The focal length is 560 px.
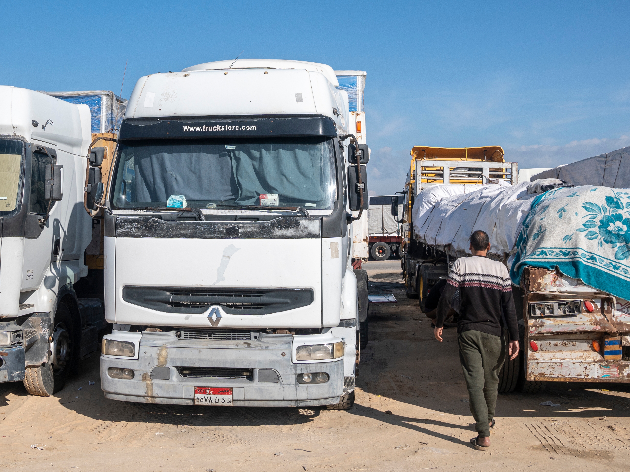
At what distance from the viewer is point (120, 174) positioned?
517 cm

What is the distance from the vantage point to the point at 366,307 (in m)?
6.43

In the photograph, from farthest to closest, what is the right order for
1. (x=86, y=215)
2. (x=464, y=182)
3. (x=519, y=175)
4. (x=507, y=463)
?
1. (x=519, y=175)
2. (x=464, y=182)
3. (x=86, y=215)
4. (x=507, y=463)

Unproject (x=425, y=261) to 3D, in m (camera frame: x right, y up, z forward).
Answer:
(2.35, -0.54, 11.80)

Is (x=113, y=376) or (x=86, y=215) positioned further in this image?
(x=86, y=215)

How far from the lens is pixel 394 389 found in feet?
20.5

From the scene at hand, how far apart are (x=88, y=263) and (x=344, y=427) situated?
13.2 ft

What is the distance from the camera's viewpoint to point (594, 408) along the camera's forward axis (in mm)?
5430

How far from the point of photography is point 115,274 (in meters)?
4.90

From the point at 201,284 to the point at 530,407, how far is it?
345 cm

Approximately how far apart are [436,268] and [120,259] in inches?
273

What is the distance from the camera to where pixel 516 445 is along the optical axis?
4.54m

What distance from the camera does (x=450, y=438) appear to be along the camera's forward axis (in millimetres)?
4740

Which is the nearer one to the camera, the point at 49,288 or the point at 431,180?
the point at 49,288

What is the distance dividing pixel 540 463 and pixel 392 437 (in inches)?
48.1

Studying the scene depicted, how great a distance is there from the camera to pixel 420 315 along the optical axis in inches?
447

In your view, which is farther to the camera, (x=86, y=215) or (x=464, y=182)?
(x=464, y=182)

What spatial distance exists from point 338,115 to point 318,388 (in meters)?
2.66

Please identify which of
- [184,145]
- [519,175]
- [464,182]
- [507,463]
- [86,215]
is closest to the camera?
[507,463]

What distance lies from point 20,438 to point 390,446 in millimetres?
3218

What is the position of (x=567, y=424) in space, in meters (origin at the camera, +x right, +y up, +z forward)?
(2.30, -1.72, 4.99)

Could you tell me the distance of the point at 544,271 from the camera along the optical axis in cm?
473

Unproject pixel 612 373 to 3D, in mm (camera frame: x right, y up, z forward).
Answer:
(2553, -1185, 4693)
